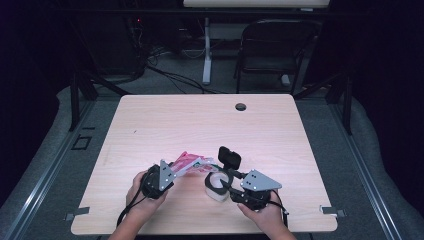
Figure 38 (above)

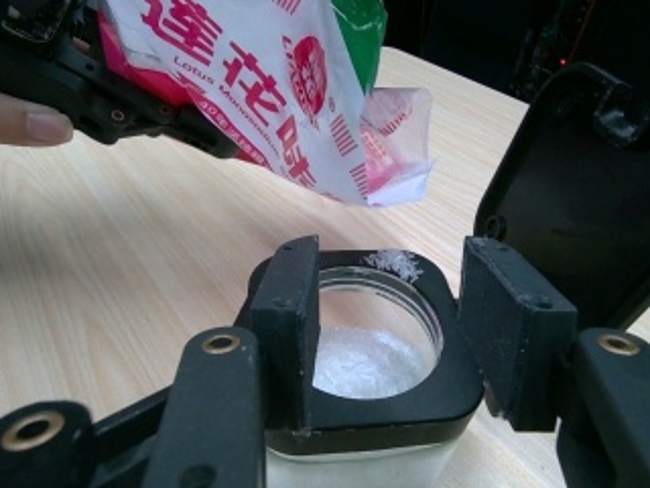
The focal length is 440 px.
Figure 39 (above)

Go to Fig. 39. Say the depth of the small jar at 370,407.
About 12.2 centimeters
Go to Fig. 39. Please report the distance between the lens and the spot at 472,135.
About 45.8 centimeters
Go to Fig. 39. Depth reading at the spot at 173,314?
About 25.2 centimeters
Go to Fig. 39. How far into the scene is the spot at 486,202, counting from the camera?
About 16.2 centimeters
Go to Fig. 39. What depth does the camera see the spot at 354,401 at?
About 12.4 centimeters
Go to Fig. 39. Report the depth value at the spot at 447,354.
About 13.8 centimeters
